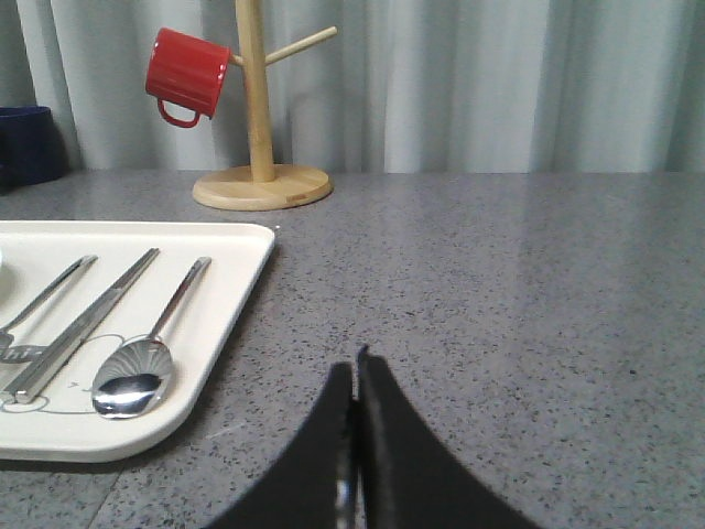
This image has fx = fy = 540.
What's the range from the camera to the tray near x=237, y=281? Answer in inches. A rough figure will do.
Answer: 15 in.
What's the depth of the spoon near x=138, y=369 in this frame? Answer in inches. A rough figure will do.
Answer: 11 in.
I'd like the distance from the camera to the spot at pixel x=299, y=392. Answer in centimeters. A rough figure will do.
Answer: 27 cm.
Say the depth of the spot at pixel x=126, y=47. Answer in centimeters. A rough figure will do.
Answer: 66 cm.
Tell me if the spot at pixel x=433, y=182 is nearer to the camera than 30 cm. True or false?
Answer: False.
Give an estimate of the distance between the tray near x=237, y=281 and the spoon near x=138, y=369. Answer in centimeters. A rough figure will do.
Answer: 12 cm.
